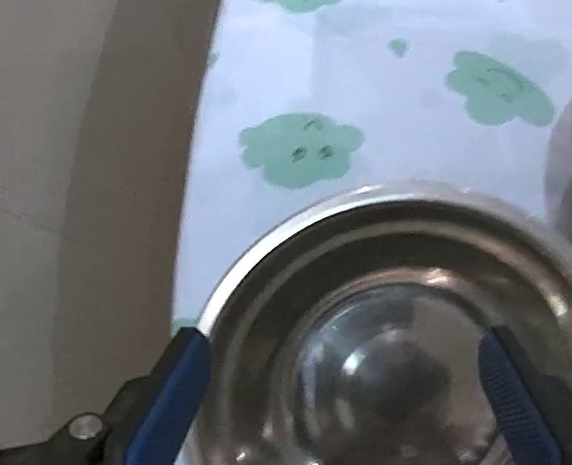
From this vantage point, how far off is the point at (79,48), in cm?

49.1 cm

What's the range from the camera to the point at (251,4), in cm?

27.3 cm

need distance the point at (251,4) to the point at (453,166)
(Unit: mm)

168 mm

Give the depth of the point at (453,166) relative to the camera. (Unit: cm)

22.7 cm

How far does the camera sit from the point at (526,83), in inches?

9.0 in

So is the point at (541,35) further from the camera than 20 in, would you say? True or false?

False

